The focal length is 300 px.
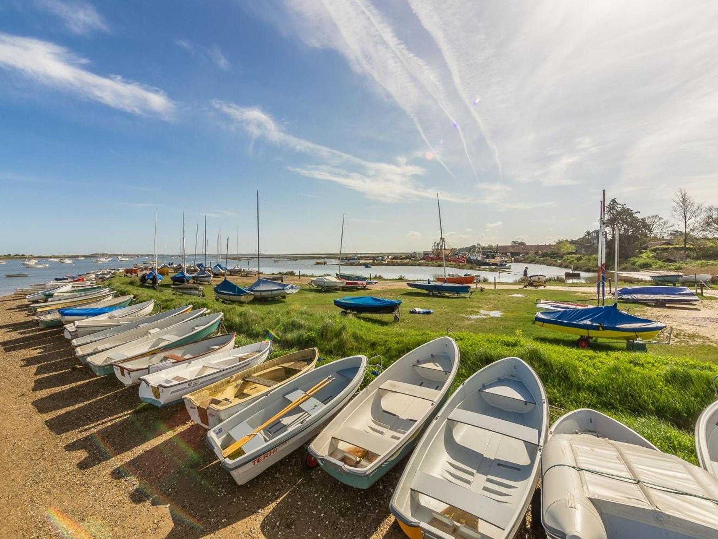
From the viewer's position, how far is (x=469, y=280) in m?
31.1

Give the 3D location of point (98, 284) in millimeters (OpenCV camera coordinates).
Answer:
(-29842, 1787, 33876)

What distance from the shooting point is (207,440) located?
16.2ft

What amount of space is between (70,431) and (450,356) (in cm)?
925

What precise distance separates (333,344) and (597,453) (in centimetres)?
831

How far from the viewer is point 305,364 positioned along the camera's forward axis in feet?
27.6

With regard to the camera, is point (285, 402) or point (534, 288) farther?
point (534, 288)

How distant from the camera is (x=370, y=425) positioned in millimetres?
5756

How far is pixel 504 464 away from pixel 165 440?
6755 millimetres

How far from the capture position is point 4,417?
7.50 metres

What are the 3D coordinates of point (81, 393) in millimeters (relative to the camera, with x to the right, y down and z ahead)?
(-8170, 3664, 8680)

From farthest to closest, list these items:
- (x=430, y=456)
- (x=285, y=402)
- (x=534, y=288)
(x=534, y=288)
(x=285, y=402)
(x=430, y=456)

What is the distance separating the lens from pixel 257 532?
13.9 ft

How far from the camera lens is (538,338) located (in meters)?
13.4

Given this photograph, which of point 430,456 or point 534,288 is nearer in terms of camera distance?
point 430,456

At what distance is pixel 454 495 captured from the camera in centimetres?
378

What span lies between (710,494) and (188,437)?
819 centimetres

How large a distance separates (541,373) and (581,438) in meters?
4.00

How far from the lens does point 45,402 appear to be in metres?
8.19

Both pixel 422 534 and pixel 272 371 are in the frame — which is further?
pixel 272 371

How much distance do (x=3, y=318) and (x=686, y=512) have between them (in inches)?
1236

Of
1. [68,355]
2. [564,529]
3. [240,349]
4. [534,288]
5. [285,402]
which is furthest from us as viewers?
[534,288]

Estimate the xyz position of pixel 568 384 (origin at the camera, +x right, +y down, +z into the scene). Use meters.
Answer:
(5.28, 2.93, 7.51)
